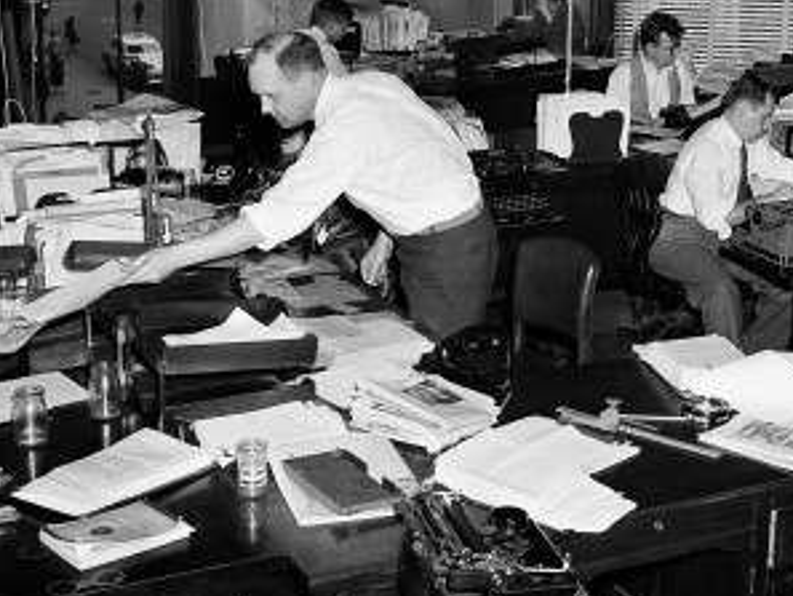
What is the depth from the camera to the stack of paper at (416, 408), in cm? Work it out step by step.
Edge pixels: (358, 382), (488, 428)
True span parallel to the image plane ~ 35.3 cm
Span in pixels = sqrt((488 - 358)**2 + (428 - 382)**2) = 138 px
Focal length ~ 1590 px
Distance from the camera = focal length * true span / span in pixels = 1590 * 35.3 / 138 = 406.7 cm
